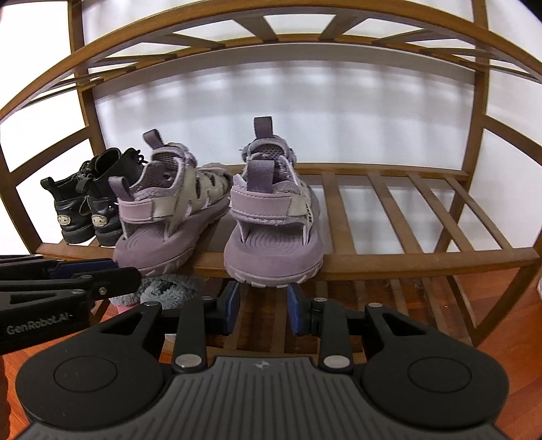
Depth-wise, how much farther is the spot at pixel <384, 241> than the spot at pixel <252, 77>, in cm? No need to be exact. Just the number.
Answer:
14
i need the depth for the spot at pixel <284, 271>
In cm, please. No need to be exact. Just the number.
Answer:
17
Depth of the spot at pixel <90, 87> from the viewer, in cm? No need to be exact. Just the number.
Answer:
32
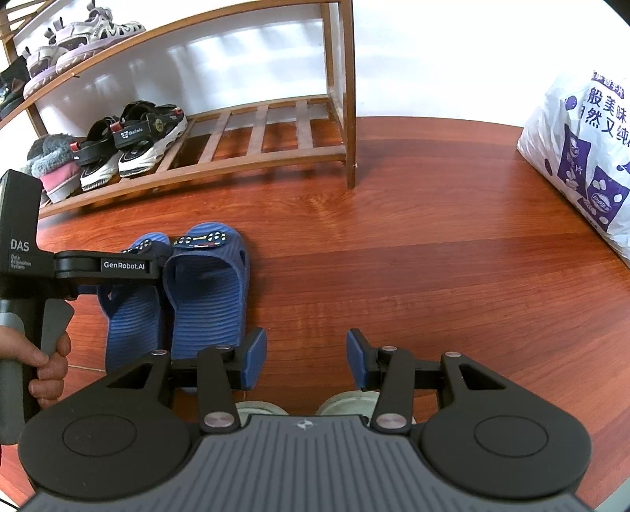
Depth-wise, how much farther is the spot at pixel <287, 59> than the spot at pixel <274, 301>, in cm? No need to be exact. Just the number.
Answer:
15
i need the depth for the spot at pixel <299, 307>
In cm, please. No need to be exact. Just the number.
Answer:
28
Depth of the spot at pixel <406, 186> from the viewer, in cm? No need to be exact. Just the number.
Answer:
38
